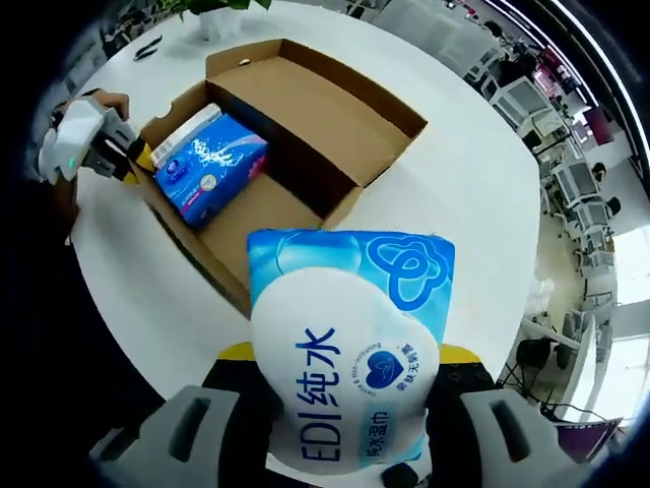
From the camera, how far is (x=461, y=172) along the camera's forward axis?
374mm

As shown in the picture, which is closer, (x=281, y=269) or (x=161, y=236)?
(x=281, y=269)

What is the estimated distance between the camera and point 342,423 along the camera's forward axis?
2.63 inches

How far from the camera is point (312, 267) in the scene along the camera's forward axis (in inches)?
2.75

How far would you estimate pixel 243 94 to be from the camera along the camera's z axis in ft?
0.654

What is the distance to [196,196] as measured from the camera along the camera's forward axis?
196mm

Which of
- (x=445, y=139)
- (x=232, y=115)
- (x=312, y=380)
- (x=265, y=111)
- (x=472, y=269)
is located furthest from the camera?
(x=445, y=139)

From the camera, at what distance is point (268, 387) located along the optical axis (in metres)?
0.066

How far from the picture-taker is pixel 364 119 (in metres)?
0.252

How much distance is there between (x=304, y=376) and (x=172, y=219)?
8.63 inches

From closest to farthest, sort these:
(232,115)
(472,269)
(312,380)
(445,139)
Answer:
(312,380) < (232,115) < (472,269) < (445,139)

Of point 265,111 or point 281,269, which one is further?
point 265,111

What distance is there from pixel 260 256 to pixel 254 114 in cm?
22.5

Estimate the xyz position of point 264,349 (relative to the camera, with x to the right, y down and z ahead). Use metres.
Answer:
(-0.026, 0.035, 0.067)

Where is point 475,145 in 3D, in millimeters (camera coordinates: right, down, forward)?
(345, -264, 414)

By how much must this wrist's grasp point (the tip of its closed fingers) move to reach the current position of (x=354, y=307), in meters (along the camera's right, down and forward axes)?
(-0.006, -0.037, -0.060)

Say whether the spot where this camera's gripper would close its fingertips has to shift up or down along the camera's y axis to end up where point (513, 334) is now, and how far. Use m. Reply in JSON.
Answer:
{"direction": "down", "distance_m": 0.136}

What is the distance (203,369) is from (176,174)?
250 millimetres

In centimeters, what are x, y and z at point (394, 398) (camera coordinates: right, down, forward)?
(2.2, 5.8, 6.7)

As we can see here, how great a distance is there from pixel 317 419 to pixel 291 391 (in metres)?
0.017

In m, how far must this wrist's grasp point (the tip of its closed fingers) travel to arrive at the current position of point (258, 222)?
0.202

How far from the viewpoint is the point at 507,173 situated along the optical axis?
1.423 ft

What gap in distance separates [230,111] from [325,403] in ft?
1.085

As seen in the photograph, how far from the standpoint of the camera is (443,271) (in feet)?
0.242

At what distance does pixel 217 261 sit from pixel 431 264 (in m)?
0.242

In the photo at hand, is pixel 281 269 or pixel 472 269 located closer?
pixel 281 269

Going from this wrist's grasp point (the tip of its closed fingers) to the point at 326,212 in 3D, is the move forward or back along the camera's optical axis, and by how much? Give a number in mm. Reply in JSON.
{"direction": "forward", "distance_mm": 151}
